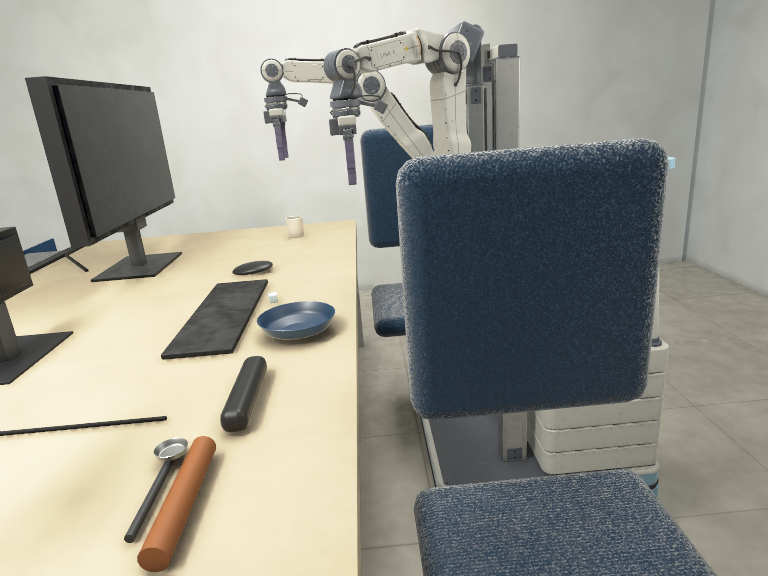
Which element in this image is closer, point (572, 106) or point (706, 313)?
point (706, 313)

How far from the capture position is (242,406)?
1049 mm

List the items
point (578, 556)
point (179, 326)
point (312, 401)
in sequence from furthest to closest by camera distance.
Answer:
point (179, 326), point (312, 401), point (578, 556)

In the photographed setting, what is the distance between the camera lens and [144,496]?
88.9cm

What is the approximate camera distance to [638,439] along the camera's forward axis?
1.599 meters

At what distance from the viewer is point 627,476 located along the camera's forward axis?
3.676 ft

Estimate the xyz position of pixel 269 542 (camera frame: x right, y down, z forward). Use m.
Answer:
(-0.167, 0.371, 0.773)

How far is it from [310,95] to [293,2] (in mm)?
574

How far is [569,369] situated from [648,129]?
3464mm

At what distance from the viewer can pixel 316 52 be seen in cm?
355.0

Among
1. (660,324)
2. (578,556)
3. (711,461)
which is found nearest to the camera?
(578,556)

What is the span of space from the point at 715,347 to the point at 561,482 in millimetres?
2156

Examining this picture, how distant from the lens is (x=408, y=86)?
3649mm

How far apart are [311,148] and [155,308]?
2.237m

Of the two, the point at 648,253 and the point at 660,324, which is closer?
the point at 648,253

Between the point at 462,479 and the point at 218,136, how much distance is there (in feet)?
9.763

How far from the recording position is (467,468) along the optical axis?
1.685 metres

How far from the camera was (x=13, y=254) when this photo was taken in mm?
1482

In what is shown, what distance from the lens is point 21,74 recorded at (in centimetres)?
350.1

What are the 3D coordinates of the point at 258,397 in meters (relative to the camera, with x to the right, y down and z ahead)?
(-0.277, 0.242, 1.173)

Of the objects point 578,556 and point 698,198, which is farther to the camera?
point 698,198

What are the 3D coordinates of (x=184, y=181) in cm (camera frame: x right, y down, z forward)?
(-141.9, -75.8, 377.5)

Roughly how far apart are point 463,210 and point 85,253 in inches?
94.76
